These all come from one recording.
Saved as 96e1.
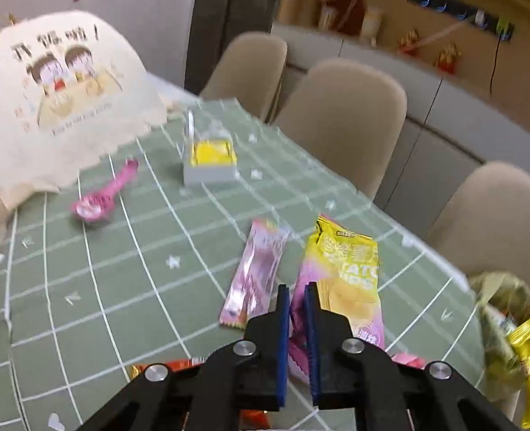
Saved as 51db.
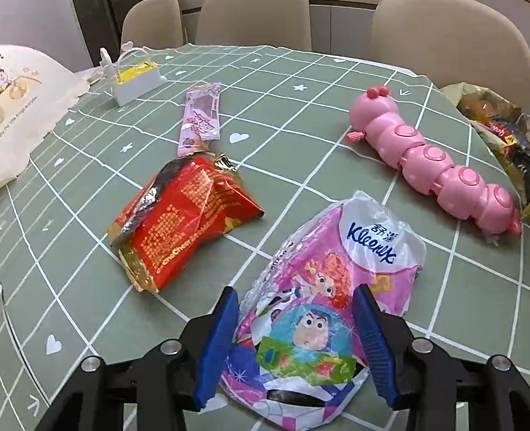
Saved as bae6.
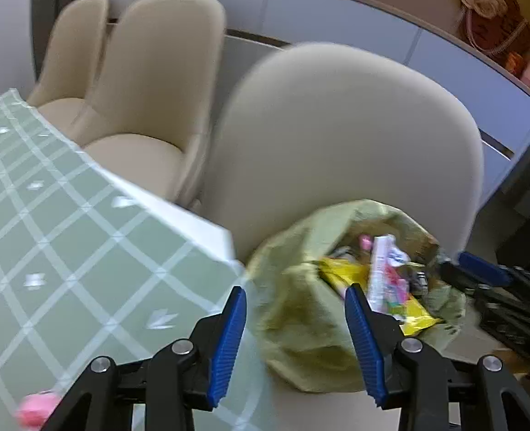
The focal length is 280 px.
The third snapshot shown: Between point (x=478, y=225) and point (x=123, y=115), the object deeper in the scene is point (x=478, y=225).
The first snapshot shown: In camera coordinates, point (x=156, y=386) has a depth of 2.4 inches.
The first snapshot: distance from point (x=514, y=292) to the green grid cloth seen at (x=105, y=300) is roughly 24.5 inches
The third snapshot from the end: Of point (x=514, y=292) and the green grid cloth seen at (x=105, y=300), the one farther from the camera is point (x=514, y=292).
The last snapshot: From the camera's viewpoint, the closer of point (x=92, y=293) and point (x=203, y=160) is point (x=92, y=293).
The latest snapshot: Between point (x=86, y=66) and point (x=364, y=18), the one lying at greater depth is point (x=86, y=66).
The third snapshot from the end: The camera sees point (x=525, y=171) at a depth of 23.0 inches.
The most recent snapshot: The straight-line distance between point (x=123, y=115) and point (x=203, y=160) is 14.3 inches.
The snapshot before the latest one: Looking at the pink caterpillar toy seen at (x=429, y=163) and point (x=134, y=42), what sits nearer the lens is the pink caterpillar toy seen at (x=429, y=163).
